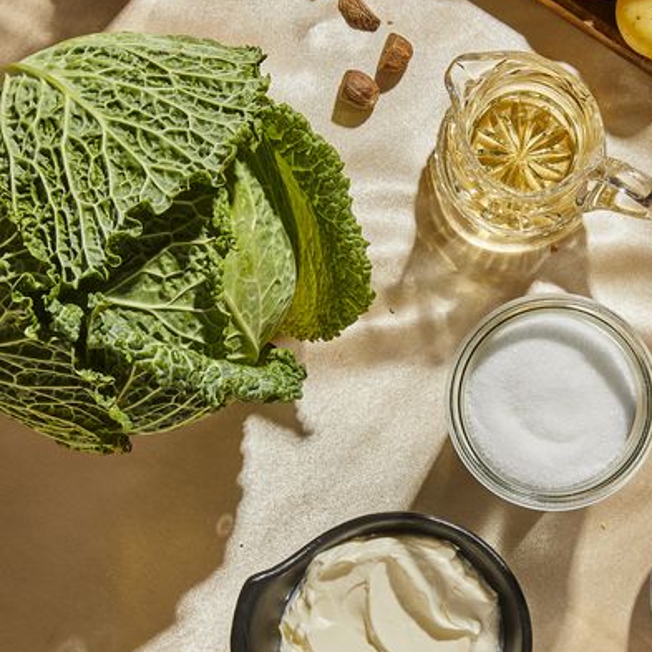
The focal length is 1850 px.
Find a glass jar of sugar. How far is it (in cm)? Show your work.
Pixel: (553, 402)
Edge pixels: (536, 508), (569, 296)
Apparent size = sqrt((569 - 536)**2 + (508 - 296)**2) = 215 px
Real size ~ 10.5 cm
Depth = focal length * real size / apparent size = 1850 * 10.5 / 215 = 90.3 cm
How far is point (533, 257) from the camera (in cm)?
95.7
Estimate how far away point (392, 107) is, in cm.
95.1
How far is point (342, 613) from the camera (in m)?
0.895
